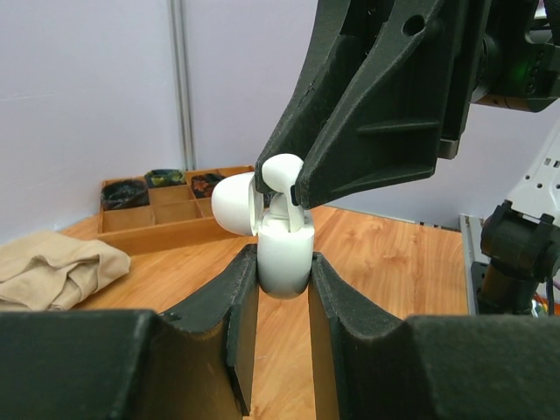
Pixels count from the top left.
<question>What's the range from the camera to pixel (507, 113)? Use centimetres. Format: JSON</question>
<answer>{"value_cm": 66.1}</answer>
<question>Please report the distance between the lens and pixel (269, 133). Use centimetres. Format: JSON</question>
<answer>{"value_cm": 87.2}</answer>
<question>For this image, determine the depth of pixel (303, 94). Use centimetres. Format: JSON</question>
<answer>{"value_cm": 14.0}</answer>
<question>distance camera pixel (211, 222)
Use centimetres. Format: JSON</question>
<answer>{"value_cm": 61.0}</answer>
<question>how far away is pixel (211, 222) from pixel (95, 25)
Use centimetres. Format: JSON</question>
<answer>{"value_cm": 45.1}</answer>
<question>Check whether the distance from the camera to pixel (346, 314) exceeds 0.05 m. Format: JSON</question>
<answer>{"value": true}</answer>
